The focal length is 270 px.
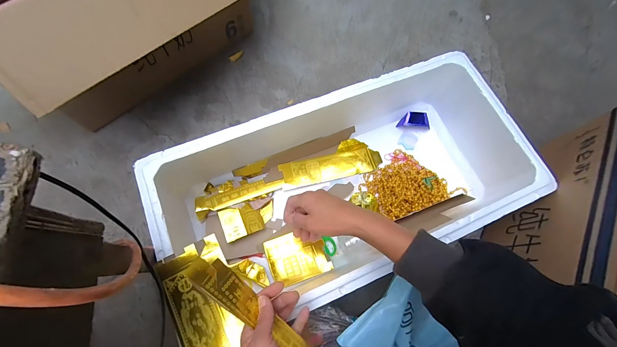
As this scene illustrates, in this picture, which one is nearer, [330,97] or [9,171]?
[9,171]

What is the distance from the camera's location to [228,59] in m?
0.762

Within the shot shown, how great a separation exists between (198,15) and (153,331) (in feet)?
2.110

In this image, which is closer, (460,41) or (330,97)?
(330,97)

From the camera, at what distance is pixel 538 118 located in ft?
2.418

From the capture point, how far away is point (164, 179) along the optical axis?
547 millimetres

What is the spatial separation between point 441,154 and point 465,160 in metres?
0.057

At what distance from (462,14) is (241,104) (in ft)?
2.468

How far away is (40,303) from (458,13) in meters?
1.108

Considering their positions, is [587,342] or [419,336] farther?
[419,336]

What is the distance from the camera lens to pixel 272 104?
729mm

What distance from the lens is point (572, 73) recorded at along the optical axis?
80.4 centimetres

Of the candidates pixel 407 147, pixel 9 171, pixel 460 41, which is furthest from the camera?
pixel 460 41

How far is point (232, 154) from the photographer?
64.5cm

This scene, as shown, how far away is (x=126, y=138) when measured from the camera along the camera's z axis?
685 mm

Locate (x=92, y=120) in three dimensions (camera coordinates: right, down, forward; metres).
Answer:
(-0.519, -0.126, 0.653)

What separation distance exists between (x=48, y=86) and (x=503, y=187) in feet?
2.826

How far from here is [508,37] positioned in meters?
0.823

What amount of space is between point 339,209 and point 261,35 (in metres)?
0.649

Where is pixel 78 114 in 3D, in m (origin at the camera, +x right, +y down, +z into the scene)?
(-0.526, -0.134, 0.623)

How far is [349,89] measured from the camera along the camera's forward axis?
55.0cm

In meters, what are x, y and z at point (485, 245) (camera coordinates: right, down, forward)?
(0.207, 0.084, 0.320)

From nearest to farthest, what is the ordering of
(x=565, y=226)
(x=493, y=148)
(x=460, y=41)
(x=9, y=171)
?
(x=9, y=171) → (x=565, y=226) → (x=493, y=148) → (x=460, y=41)
